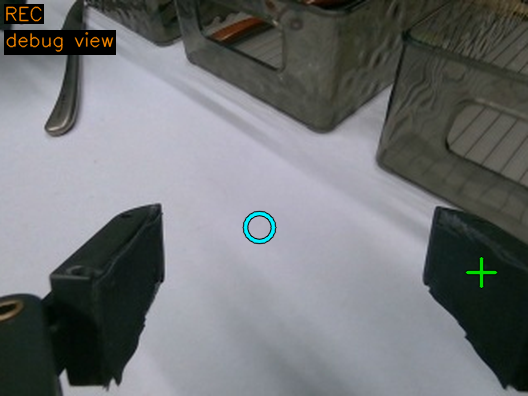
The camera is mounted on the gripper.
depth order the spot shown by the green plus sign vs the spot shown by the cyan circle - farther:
the spot shown by the cyan circle
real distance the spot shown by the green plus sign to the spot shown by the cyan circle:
11.8 cm
